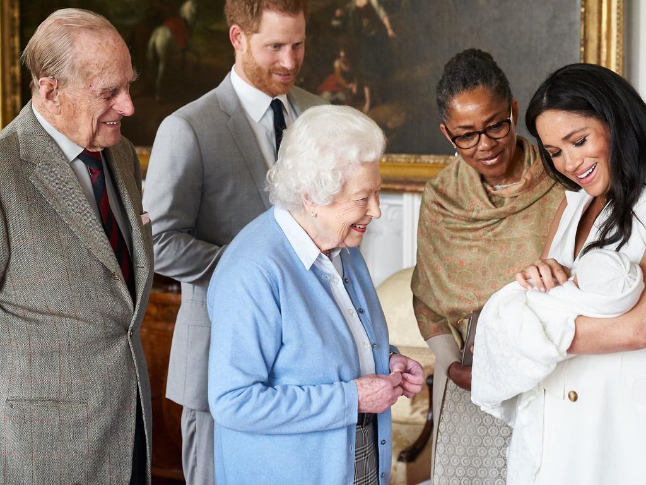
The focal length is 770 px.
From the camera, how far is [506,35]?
12.9 ft

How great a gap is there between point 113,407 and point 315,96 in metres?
1.93

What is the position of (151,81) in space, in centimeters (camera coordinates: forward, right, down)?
(515, -115, -108)

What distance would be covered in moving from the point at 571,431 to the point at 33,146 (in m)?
1.66

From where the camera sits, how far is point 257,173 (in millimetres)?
3096

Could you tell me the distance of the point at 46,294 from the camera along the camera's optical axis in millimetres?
2088

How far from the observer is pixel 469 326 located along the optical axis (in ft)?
9.04

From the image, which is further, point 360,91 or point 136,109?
point 136,109

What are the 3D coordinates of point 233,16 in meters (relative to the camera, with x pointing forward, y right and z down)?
(3.24, -0.38, -0.95)

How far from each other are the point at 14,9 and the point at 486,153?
4.20 meters

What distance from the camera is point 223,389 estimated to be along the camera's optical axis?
201 centimetres

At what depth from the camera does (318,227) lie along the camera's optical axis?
2223mm

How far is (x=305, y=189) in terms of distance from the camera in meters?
2.15

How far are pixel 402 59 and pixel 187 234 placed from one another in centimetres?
192

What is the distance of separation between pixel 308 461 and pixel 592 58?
8.39ft

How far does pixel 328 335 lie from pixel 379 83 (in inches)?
101

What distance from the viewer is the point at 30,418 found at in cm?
208

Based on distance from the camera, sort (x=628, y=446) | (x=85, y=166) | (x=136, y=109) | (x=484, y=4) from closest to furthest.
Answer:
(x=628, y=446) < (x=85, y=166) < (x=484, y=4) < (x=136, y=109)

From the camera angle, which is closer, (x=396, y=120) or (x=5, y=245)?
(x=5, y=245)

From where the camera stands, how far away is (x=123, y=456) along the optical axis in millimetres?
2287

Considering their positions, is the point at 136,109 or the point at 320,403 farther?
the point at 136,109

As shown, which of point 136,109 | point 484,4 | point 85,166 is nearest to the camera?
point 85,166

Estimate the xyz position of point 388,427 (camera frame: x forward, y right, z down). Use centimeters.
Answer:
(231, 20, 56)
